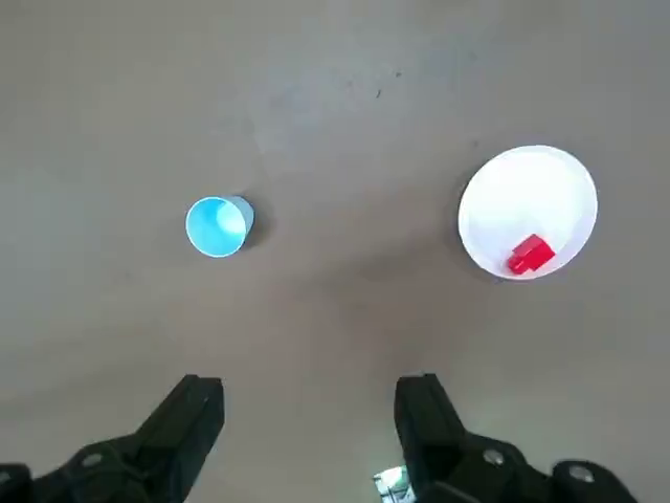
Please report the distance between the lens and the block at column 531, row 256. 55.0 centimeters, roughly.
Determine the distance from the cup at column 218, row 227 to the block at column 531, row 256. Around 43.1 centimeters, point to point.
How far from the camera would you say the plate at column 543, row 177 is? The depth is 54.2 centimeters.
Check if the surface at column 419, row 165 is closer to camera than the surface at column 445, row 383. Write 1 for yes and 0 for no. 1
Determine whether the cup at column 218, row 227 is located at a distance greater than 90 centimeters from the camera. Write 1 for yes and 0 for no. 0
